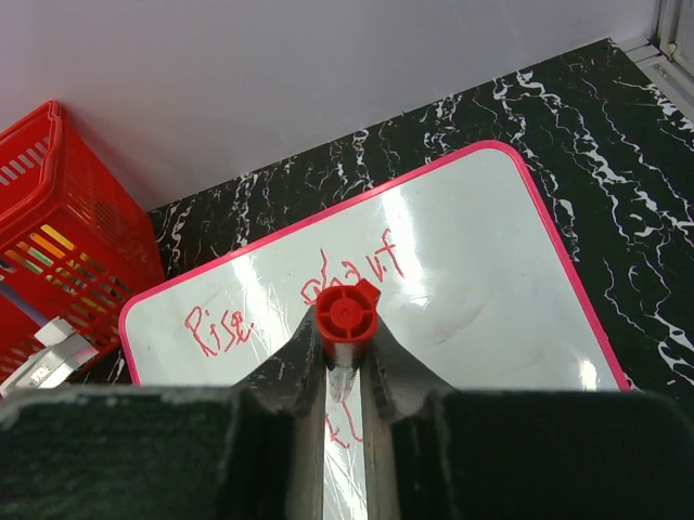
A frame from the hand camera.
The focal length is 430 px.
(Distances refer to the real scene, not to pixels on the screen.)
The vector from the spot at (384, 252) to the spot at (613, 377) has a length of 17 centimeters.
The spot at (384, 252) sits 30 centimeters from the camera.
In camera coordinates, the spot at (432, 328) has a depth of 30 centimeters.
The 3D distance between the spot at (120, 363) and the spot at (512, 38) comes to 71 centimeters.
